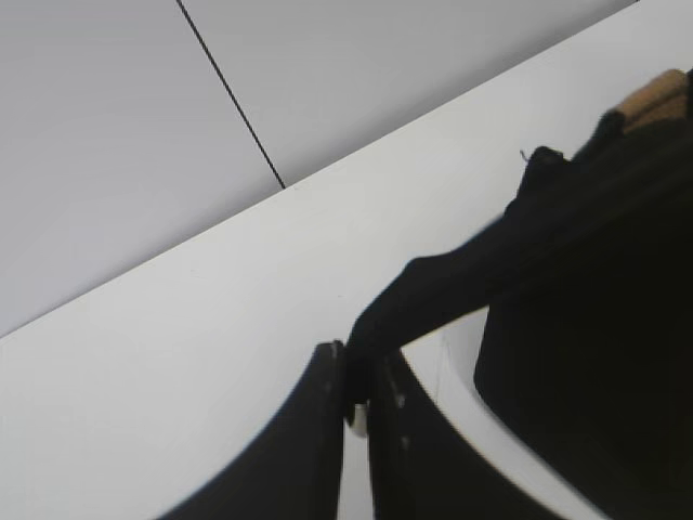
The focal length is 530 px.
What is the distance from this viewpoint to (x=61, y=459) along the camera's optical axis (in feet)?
1.202

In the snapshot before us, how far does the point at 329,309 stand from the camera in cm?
37.9

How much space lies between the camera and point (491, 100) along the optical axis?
467 millimetres

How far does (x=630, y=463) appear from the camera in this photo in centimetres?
22.2

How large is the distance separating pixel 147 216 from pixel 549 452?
0.350 meters

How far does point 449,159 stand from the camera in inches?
17.14

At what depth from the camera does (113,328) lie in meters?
0.427

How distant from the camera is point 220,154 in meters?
0.445

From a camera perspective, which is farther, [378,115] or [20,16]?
[378,115]

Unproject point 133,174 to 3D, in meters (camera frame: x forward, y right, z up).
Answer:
(0.424, -0.169, 0.053)

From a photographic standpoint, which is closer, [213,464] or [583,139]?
[213,464]

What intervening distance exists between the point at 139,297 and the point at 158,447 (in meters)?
0.135

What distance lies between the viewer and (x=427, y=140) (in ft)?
1.502

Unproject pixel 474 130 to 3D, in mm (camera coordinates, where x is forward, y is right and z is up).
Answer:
(449, 108, 94)

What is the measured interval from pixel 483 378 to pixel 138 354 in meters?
0.258

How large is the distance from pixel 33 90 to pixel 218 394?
0.237m

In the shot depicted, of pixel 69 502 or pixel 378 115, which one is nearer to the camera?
pixel 69 502

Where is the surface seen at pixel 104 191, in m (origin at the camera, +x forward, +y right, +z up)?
(0.422, -0.191, 0.040)

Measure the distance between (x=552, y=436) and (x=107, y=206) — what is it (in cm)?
36.0

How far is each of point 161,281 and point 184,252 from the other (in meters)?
0.030

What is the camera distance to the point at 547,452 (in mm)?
272
